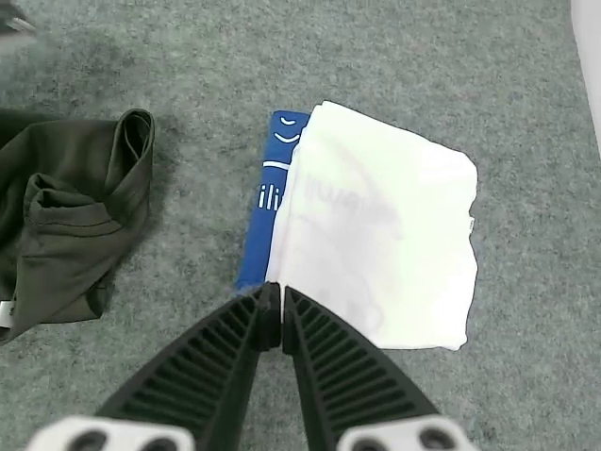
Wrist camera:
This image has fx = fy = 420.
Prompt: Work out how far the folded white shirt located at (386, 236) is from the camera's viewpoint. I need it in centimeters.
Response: I'd estimate 30.1 cm.

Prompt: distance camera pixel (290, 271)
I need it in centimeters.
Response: It's roughly 28.5 cm from the lens.

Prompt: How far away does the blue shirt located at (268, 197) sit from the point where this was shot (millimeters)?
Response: I'd say 321 mm.

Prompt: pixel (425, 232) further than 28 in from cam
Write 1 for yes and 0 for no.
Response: 0

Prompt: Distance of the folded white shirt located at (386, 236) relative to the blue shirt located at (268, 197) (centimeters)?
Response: ~9.2 cm

